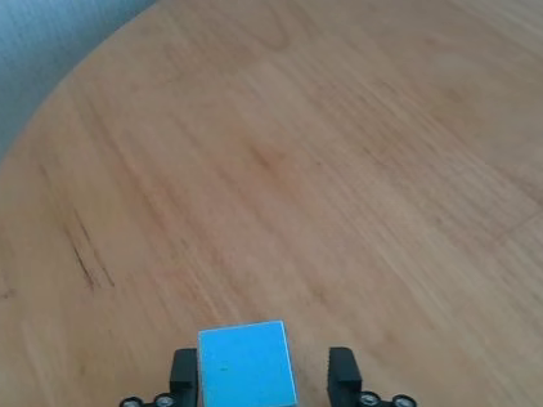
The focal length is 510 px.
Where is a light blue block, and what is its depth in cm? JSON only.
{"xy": [247, 376], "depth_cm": 16.7}
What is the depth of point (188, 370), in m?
0.168
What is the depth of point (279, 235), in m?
0.233
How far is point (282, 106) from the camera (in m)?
0.281
